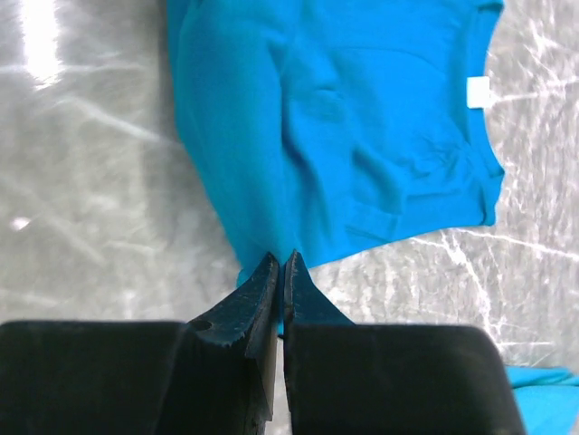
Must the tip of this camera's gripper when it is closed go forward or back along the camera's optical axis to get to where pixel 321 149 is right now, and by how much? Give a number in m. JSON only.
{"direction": "forward", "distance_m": 0.115}

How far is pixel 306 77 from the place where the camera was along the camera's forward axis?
9.92 inches

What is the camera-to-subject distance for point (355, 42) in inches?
10.43

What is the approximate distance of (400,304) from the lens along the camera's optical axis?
33.8 centimetres

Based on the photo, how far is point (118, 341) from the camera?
0.033 meters

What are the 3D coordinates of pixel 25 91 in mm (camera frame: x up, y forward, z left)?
(73, 207, 159)

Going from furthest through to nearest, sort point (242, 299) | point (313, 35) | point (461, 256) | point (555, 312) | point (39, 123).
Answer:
point (555, 312), point (461, 256), point (313, 35), point (39, 123), point (242, 299)

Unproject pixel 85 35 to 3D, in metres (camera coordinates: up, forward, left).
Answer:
(0.108, 0.212, 0.127)

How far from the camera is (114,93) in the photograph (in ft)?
0.733

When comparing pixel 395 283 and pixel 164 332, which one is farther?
pixel 395 283

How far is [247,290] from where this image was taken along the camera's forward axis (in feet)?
0.329

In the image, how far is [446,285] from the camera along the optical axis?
1.165ft

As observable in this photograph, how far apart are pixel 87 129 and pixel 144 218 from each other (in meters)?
0.066

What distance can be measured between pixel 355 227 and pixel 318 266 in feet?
0.146

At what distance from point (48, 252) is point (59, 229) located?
0.053ft

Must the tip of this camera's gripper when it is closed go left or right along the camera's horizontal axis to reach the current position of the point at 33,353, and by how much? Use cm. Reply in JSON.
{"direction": "left", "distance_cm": 1.9}

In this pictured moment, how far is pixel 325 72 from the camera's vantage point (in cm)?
25.8

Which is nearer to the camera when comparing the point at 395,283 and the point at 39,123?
the point at 39,123

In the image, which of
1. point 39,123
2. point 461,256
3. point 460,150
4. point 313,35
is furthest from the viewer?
point 461,256

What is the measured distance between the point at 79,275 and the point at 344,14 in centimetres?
26.1

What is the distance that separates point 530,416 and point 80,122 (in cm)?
52.3

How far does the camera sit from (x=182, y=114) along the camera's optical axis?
8.50 inches

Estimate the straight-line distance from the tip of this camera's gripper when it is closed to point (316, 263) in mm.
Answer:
136

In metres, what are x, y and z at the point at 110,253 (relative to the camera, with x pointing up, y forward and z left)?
(-0.026, 0.239, 0.126)

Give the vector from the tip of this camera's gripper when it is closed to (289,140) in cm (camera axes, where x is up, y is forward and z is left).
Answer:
(7.2, 10.5, 0.0)

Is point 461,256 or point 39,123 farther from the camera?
point 461,256

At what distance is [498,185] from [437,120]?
95 millimetres
